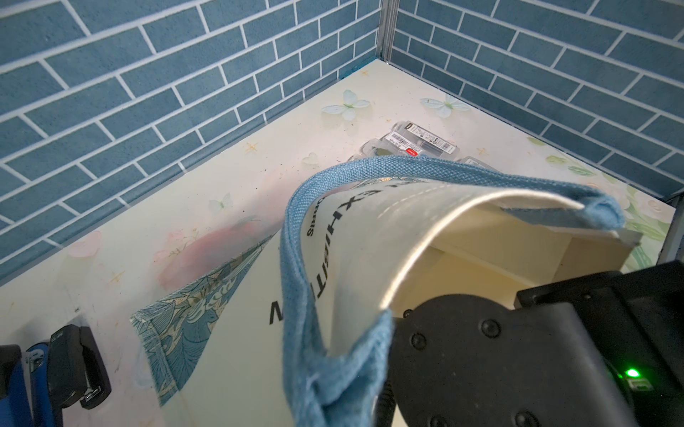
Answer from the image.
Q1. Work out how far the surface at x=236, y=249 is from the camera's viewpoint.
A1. 40.4 cm

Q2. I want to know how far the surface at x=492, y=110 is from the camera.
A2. 62.6 cm

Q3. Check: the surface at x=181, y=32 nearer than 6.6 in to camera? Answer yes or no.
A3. No

